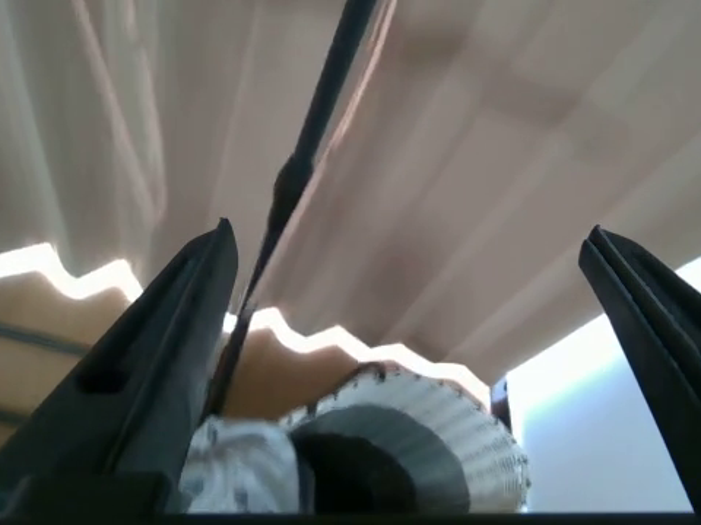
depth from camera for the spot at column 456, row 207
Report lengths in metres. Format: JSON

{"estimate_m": 0.917}

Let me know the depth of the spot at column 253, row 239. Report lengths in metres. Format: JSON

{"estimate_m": 1.006}

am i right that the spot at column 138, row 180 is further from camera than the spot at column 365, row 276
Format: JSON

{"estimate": false}

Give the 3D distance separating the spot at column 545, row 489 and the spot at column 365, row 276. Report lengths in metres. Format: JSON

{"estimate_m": 0.599}

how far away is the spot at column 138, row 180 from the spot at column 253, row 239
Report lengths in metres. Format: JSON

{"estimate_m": 0.242}

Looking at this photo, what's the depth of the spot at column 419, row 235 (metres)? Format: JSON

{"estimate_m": 0.994}

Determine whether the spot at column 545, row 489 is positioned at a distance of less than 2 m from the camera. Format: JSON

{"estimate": true}

